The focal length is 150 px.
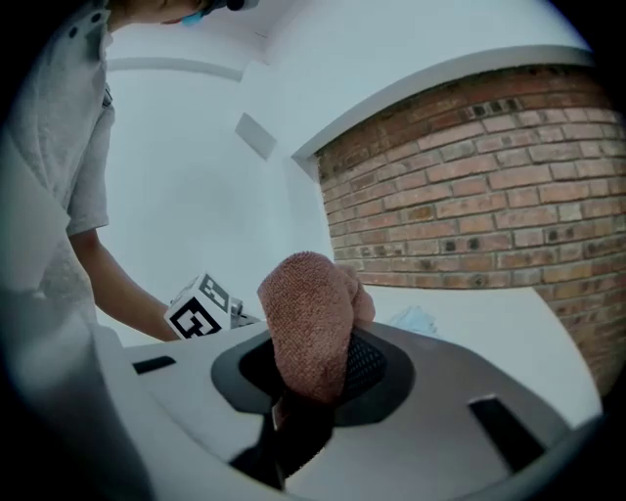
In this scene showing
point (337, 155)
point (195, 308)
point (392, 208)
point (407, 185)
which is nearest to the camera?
point (195, 308)

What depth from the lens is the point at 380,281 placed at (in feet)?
1.967

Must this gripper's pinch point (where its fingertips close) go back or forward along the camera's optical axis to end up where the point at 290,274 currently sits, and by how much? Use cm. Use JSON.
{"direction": "back", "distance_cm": 3.6}

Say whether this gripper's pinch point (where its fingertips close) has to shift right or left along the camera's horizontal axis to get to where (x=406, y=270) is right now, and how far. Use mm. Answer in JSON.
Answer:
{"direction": "right", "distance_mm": 368}

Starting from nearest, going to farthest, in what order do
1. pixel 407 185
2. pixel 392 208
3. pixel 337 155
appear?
pixel 407 185, pixel 392 208, pixel 337 155

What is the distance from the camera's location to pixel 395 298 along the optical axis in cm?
46.7

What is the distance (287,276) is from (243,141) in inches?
37.11

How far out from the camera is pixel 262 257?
60.3 centimetres

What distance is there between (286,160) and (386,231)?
0.578m

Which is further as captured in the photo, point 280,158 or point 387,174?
point 280,158

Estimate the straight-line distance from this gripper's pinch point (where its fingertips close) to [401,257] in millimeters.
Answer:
545

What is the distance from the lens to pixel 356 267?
0.683 m

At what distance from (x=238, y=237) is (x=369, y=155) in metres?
0.684

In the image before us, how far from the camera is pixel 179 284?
483 mm

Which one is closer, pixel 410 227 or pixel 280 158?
pixel 410 227

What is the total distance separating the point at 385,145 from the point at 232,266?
0.814 m

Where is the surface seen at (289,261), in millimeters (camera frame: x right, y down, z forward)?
(-12, 7, 75)

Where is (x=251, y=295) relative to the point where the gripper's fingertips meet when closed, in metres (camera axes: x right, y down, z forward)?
(-0.233, 0.135, 0.441)

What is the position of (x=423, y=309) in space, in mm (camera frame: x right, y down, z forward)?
(324, 183, 359)

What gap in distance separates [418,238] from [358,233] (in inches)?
9.98

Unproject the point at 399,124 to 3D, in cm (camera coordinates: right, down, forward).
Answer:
(33.4, -47.2, 42.6)

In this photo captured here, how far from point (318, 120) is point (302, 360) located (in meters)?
0.742

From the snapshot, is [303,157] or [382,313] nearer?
[382,313]

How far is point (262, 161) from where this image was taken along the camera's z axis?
74.7cm

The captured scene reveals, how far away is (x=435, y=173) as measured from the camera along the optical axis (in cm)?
38.6

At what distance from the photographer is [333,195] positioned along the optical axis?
2.377ft

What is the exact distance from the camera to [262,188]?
720 millimetres
